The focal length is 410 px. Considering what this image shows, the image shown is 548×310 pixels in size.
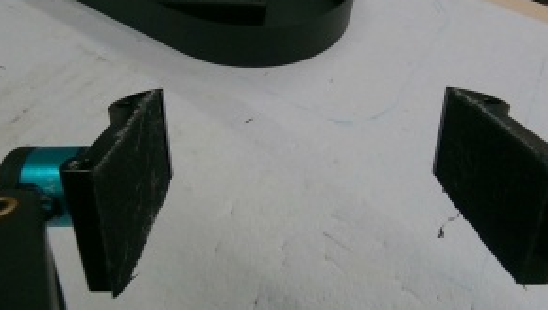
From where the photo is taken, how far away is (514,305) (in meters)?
0.169

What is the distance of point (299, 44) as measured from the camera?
249 mm

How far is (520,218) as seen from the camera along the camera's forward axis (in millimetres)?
81

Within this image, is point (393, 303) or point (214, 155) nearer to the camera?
point (393, 303)

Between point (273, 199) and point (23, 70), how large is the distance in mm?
168

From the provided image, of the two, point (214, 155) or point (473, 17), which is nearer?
point (214, 155)

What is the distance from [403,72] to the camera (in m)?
0.260

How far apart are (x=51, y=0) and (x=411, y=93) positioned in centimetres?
25.4

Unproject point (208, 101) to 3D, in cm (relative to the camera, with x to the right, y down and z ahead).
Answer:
(-3.7, -3.1, 23.1)

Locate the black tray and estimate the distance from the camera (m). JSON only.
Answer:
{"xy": [248, 44], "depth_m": 0.239}

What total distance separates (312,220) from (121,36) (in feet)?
0.576

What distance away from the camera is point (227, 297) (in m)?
0.162

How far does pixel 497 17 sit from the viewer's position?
313mm

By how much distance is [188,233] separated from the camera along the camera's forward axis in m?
0.178

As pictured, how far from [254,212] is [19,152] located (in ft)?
0.372

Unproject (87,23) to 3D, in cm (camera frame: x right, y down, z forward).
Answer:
(-12.5, -8.8, 27.0)

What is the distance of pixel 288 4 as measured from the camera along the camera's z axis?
30.3 cm
